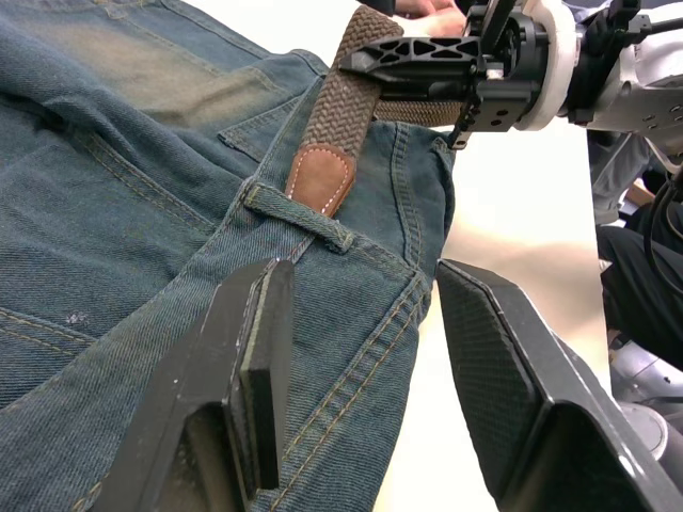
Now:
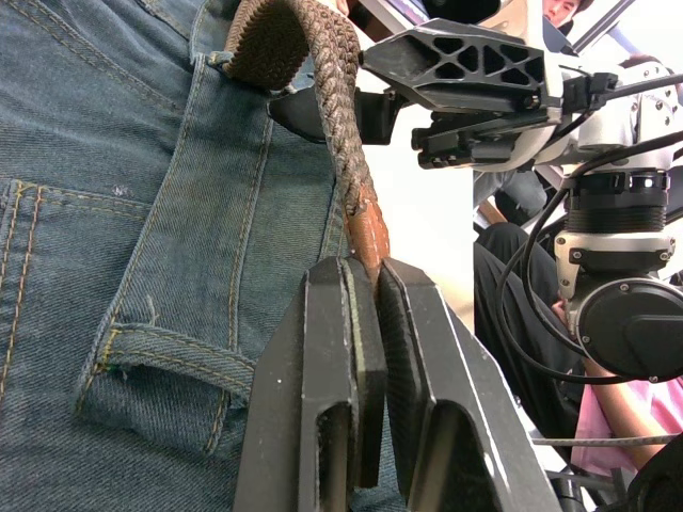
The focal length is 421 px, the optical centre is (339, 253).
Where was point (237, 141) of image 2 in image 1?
hidden
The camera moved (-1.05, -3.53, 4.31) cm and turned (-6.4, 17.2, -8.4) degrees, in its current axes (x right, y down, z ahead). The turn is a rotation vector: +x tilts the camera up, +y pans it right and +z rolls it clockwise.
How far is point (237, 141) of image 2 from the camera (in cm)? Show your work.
In image 1: hidden, so can't triangulate
Depth ≈ 21.0 cm
